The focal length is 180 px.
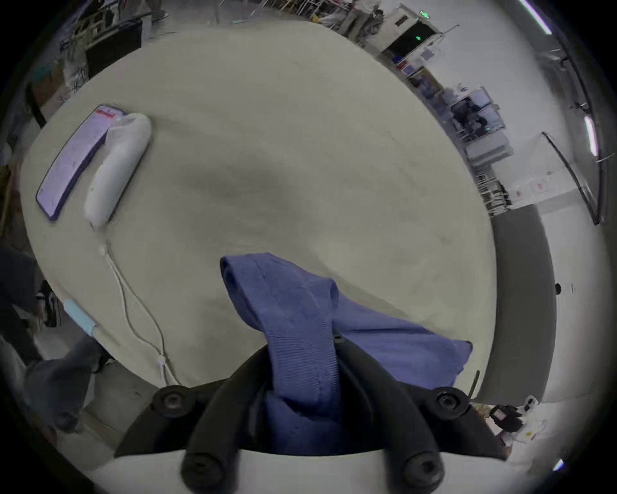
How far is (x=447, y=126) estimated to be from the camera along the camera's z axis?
336.6cm
